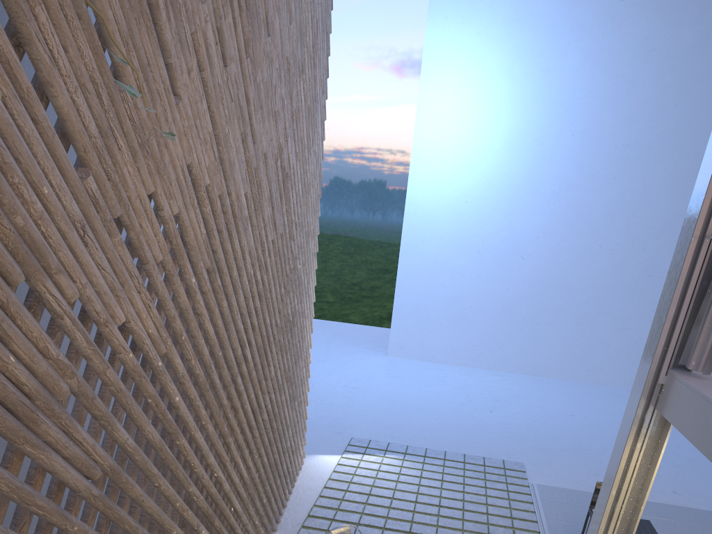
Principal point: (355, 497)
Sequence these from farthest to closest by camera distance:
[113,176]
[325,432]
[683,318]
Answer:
[325,432], [683,318], [113,176]

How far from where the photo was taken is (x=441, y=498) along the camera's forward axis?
169 inches

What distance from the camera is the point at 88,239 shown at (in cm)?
103

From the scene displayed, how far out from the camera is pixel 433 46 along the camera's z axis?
701cm

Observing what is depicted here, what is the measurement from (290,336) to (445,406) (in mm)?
3451

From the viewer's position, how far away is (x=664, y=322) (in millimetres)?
2225

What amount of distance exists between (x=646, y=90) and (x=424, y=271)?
326cm

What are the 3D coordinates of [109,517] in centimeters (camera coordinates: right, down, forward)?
(-55, 5, 127)

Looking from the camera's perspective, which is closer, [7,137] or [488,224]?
[7,137]

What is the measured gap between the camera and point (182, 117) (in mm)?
1382

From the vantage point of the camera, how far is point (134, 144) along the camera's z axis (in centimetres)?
115

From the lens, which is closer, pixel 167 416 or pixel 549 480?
pixel 167 416

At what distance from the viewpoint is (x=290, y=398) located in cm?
362

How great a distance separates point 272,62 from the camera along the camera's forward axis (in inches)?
85.2

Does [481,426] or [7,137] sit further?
[481,426]

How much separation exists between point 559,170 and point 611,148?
0.63 meters

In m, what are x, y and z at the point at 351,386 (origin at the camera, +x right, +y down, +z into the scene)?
(-0.05, -1.33, 6.92)

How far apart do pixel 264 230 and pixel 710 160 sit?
1.69m

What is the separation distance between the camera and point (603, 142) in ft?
23.3

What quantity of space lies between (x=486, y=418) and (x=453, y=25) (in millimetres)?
4876

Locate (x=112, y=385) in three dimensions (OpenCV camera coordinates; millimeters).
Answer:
(-505, -232, 1189)

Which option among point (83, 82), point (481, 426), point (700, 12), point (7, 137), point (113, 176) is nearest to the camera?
point (7, 137)

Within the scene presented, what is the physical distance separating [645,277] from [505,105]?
2834 mm
